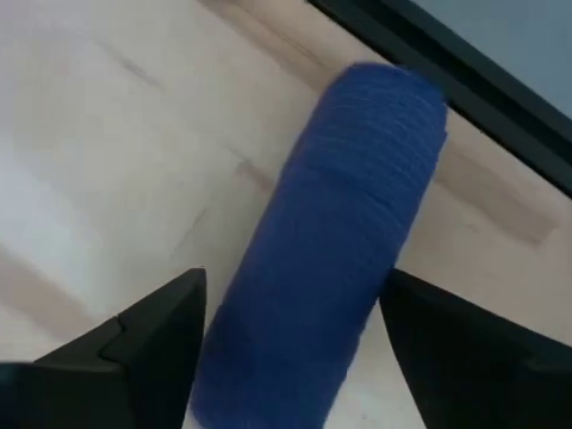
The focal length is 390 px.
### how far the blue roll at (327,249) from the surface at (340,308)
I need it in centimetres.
1.6 centimetres

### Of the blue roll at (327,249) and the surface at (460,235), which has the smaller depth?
the blue roll at (327,249)

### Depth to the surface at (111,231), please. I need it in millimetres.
134 millimetres

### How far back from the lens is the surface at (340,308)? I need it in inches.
4.0 inches

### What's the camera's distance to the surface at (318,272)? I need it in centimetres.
10.1 centimetres

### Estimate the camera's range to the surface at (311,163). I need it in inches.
4.2 inches

